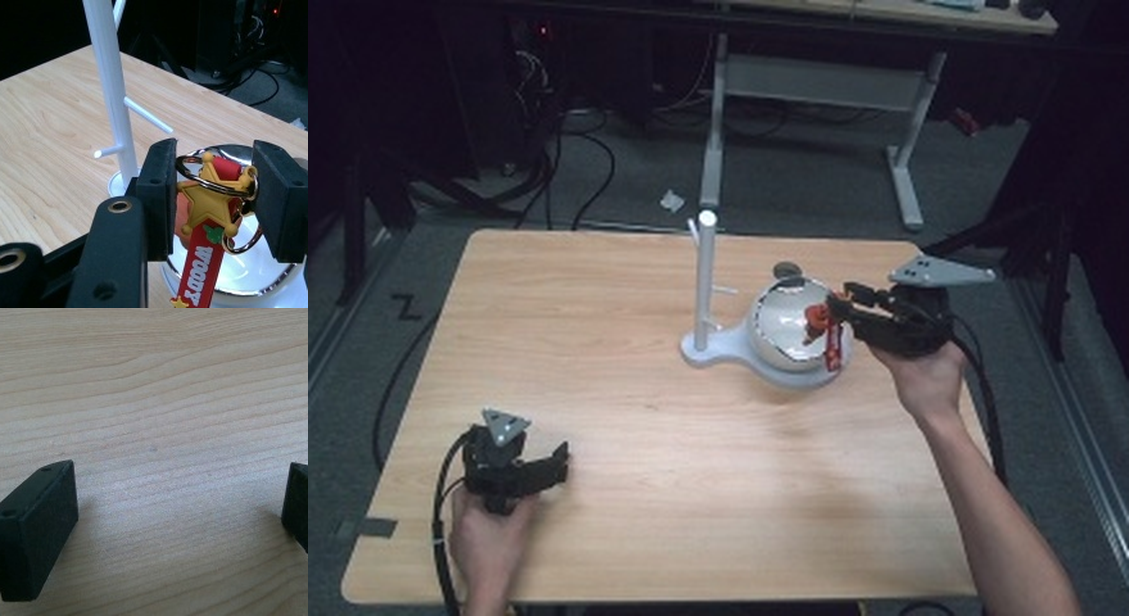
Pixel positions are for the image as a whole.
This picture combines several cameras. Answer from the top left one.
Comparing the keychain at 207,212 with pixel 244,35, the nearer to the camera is the keychain at 207,212.
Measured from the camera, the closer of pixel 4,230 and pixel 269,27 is pixel 4,230.
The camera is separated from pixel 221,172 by 10.2 cm.
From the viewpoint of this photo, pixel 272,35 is 170.4 cm away.
